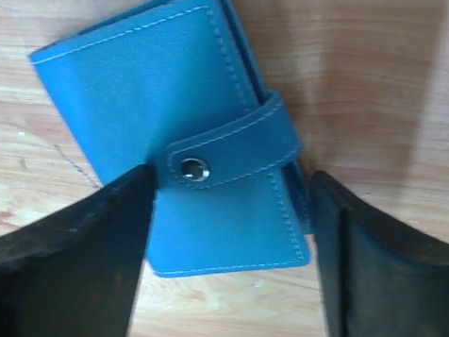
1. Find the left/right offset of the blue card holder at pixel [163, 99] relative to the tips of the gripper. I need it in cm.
That's 2 cm left.
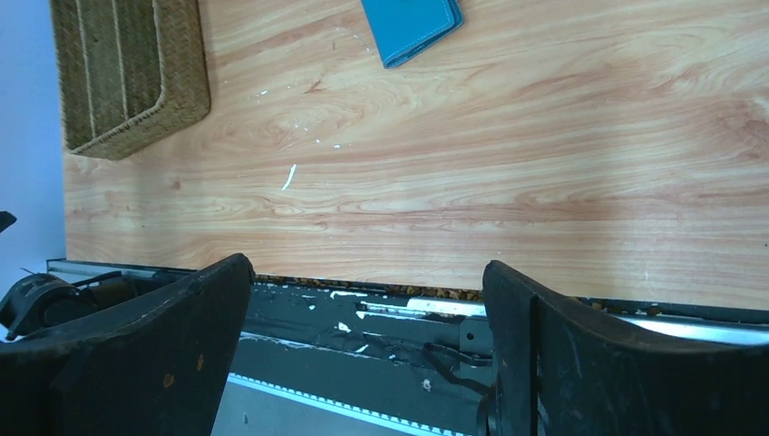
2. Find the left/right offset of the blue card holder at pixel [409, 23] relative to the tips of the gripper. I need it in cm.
That's 3 cm right.
